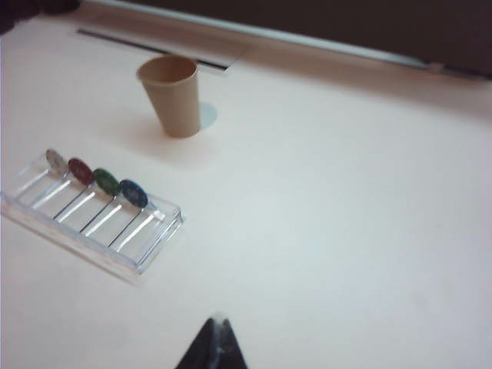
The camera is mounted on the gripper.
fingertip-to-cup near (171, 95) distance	37.0 centimeters
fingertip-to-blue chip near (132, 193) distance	32.1 centimeters
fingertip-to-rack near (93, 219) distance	33.6 centimeters
